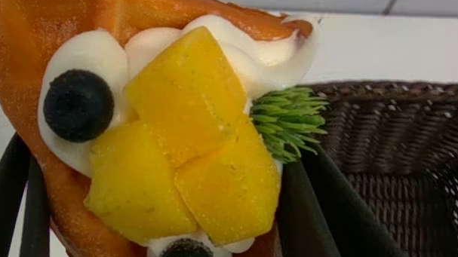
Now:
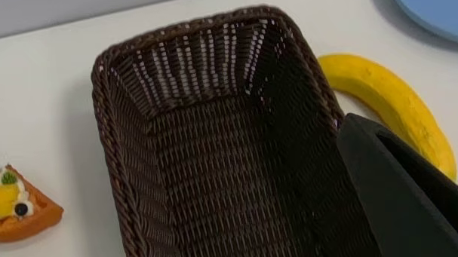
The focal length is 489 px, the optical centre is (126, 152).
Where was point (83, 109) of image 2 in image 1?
hidden
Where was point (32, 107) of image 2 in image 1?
hidden
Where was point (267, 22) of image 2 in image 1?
out of view
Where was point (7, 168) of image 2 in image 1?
hidden
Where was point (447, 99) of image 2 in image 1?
out of view
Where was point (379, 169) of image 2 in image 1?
on the gripper
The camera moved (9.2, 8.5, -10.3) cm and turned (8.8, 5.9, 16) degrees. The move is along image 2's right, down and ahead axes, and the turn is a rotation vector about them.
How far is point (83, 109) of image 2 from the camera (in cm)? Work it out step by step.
Same point in image 1: hidden, so can't triangulate
Depth by eye: about 57.6 cm
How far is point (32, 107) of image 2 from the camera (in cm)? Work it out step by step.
Same point in image 1: hidden, so can't triangulate
Depth by eye: about 58.7 cm
